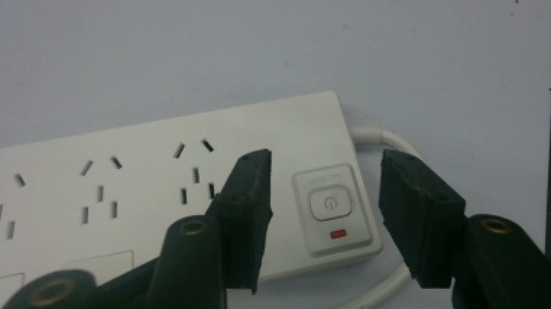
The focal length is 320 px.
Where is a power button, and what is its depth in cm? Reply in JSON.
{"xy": [327, 202], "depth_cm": 14.1}
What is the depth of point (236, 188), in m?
0.078
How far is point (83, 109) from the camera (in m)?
0.191
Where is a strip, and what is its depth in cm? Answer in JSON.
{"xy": [136, 184], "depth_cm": 14.7}
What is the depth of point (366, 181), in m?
0.174
